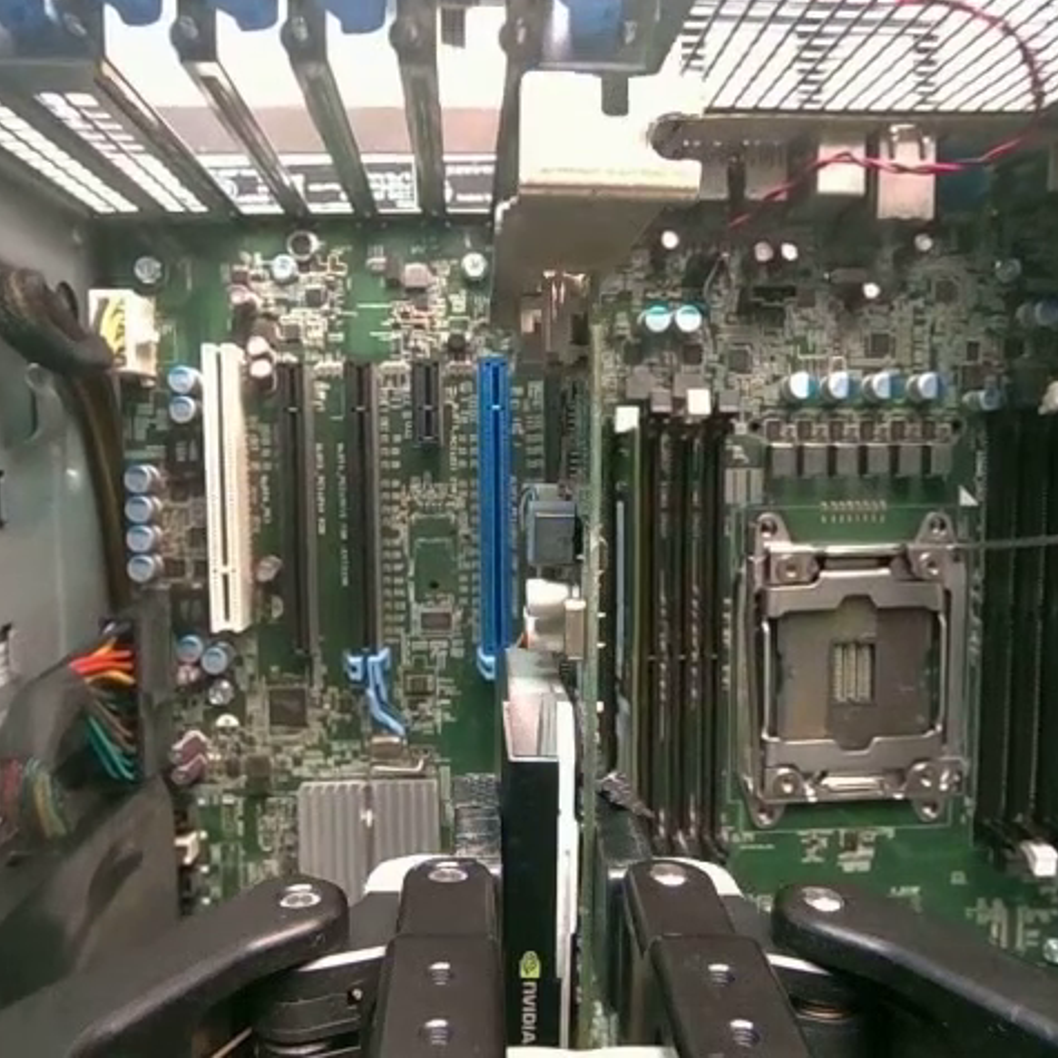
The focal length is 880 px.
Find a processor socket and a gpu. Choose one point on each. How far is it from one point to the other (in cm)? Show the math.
Processor socket: at (849, 658), depth ≈ 28.4 cm
Gpu: at (540, 880), depth ≈ 12.0 cm
Offset in the image plane ≈ 10.8 cm
Depth offset = 28.4 − 12.0 = 16.4 cm
Distance = √(offset in the image plane² + depth offset²) = √(10.8² + 16.4²) = 19.6 cm
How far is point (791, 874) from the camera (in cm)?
29.1
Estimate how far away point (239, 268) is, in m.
0.269
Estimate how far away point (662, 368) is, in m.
0.276
